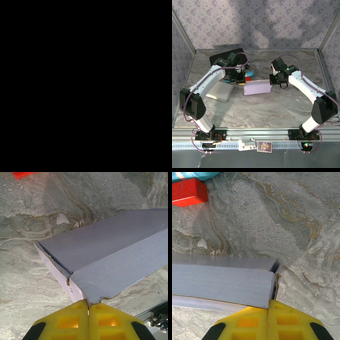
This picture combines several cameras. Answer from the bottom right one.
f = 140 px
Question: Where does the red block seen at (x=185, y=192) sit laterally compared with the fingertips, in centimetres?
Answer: Compared with the fingertips, the red block seen at (x=185, y=192) sits off to the side by 13 centimetres to the left.

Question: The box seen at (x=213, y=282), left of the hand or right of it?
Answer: Compared with the jaws, the box seen at (x=213, y=282) is off to the left.

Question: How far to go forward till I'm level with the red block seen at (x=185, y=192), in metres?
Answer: The fingertips would draw even with the red block seen at (x=185, y=192) after a forward move of 0.18 metres.

